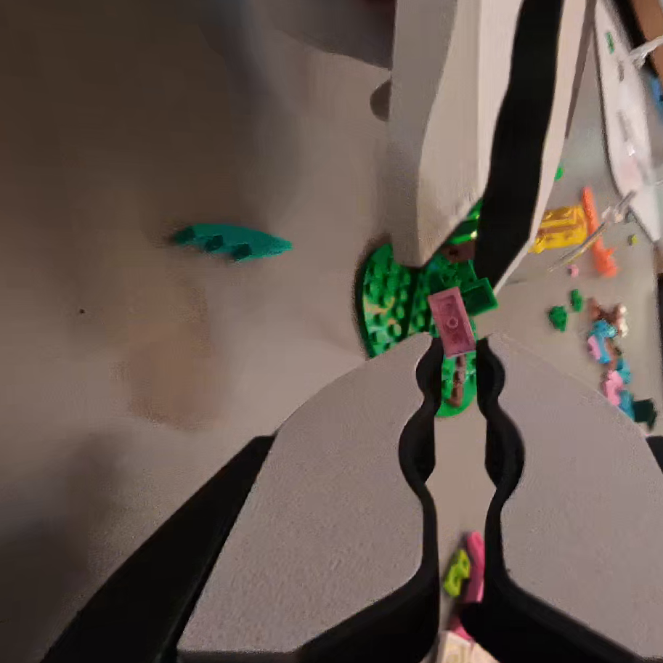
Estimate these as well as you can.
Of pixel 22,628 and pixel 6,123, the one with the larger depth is pixel 6,123.
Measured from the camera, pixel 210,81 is 192mm away.
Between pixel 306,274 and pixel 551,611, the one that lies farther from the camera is pixel 306,274.
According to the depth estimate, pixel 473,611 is 211mm from the camera.
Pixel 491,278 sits 161mm from the camera.
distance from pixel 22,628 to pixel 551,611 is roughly 107mm
